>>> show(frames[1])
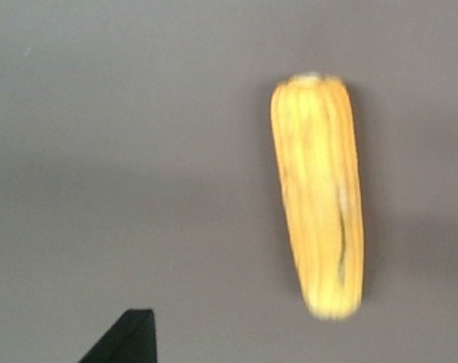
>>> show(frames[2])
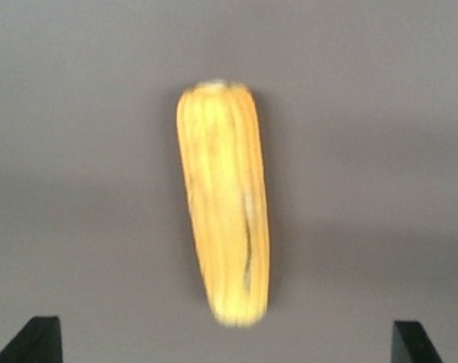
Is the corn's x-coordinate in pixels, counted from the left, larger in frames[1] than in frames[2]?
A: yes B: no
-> A
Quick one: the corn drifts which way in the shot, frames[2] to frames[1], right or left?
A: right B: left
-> A
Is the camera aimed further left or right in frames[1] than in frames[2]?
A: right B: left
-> B
